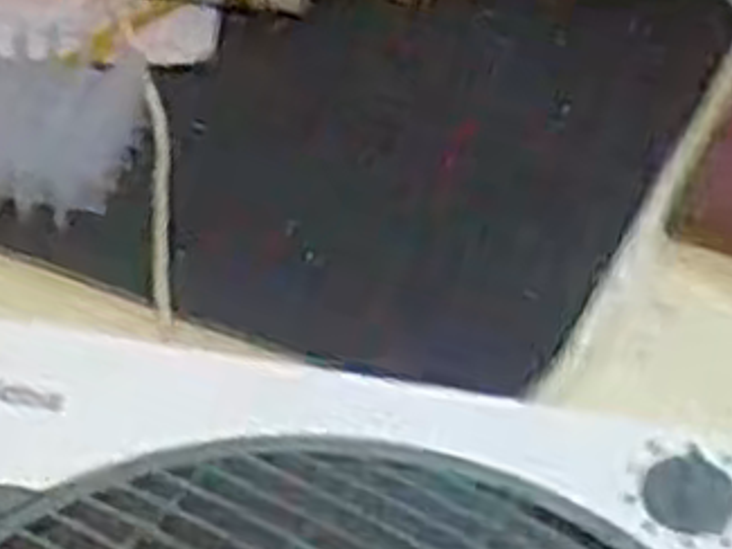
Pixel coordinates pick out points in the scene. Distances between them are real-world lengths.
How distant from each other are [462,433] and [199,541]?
10.7 centimetres

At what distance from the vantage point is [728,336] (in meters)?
0.692

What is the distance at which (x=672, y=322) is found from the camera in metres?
0.698

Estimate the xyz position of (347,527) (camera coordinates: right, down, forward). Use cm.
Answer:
(-0.6, 8.3, 50.6)

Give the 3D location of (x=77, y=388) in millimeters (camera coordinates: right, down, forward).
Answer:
(-108, 43, 571)

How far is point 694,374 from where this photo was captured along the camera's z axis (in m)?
0.673

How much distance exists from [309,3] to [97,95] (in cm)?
18.5

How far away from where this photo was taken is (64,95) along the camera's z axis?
76.2 centimetres

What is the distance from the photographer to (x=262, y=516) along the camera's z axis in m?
0.510

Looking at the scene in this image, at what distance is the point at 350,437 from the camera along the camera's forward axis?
0.539 meters

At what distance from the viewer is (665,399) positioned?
2.167 ft

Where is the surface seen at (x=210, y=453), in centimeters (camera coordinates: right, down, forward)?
(-5.5, 6.3, 53.9)

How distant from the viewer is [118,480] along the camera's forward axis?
53.3 centimetres

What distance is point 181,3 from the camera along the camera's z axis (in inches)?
34.59
